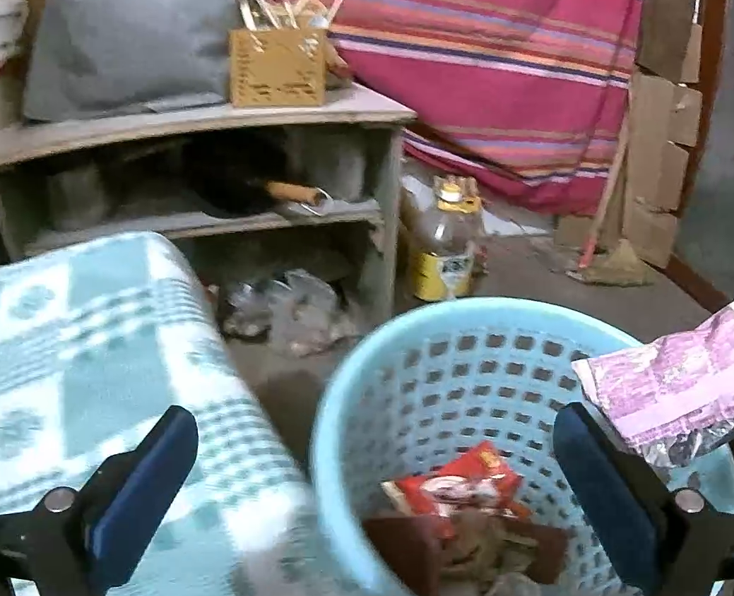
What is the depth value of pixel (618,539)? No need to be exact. 68 millimetres
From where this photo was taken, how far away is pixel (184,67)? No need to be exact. 609 millimetres
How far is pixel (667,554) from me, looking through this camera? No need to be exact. 53 millimetres
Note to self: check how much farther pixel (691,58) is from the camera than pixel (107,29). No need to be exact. 489 millimetres
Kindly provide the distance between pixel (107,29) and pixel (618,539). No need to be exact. 843 millimetres
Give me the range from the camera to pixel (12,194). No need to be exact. 585 millimetres
